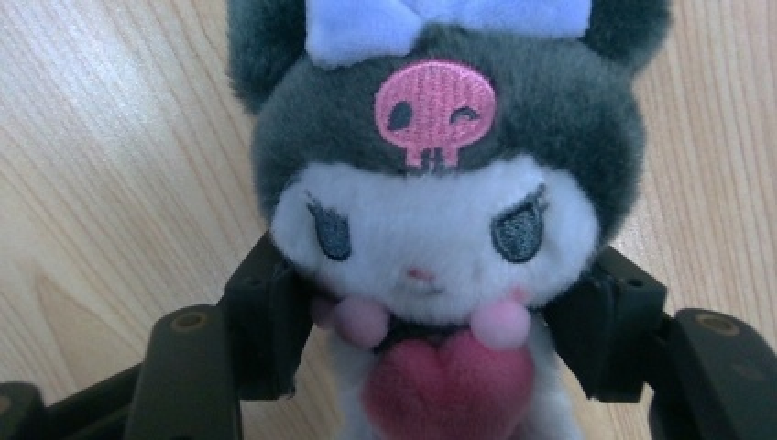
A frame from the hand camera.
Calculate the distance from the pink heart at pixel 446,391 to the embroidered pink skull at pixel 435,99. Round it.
approximately 5 cm

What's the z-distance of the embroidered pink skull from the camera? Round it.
approximately 6 cm

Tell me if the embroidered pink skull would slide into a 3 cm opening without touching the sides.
yes

